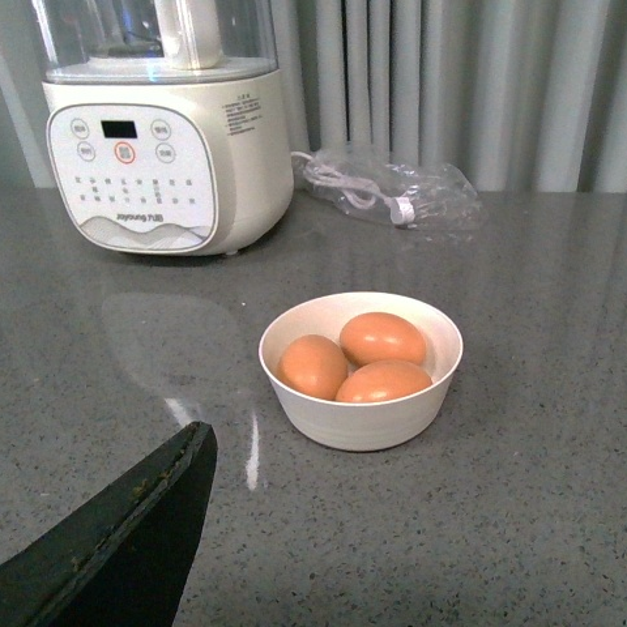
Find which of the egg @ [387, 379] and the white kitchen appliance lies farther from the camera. The white kitchen appliance.
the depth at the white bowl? 274 mm.
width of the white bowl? 109 mm.
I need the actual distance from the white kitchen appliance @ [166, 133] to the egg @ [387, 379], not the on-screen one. 301 mm.
